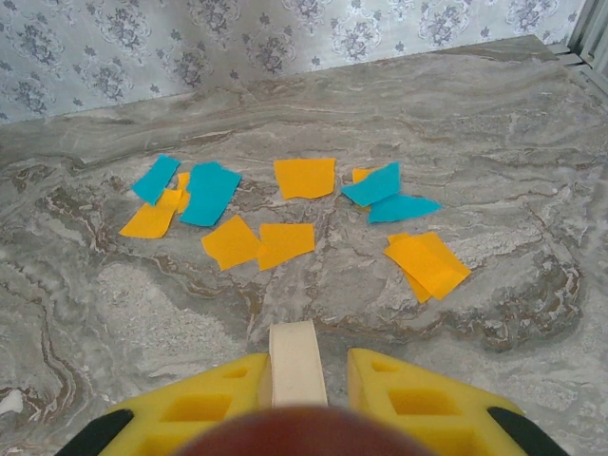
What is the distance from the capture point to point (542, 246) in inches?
11.96

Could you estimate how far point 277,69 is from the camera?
0.518m

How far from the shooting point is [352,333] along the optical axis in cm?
28.1

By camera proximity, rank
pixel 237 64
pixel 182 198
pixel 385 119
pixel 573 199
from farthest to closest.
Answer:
pixel 237 64
pixel 385 119
pixel 182 198
pixel 573 199

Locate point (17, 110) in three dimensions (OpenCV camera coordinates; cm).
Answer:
(-41.8, -17.1, 53.4)

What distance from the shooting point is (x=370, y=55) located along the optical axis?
513 millimetres

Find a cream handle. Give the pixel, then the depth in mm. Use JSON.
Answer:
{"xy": [295, 356], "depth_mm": 101}

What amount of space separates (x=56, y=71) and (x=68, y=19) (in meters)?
0.080

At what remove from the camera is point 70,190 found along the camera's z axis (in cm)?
43.2

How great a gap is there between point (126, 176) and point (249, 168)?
0.149m

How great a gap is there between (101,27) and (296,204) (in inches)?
13.68

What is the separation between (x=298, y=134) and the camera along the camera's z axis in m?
0.439

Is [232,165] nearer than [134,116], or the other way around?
[232,165]

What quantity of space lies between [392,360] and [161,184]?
38.7 cm

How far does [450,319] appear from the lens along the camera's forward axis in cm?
27.7

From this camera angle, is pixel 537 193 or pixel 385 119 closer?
pixel 537 193

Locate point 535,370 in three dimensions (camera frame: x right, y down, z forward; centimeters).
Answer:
(15.5, 9.5, 24.7)

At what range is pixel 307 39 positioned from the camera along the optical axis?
0.489 m
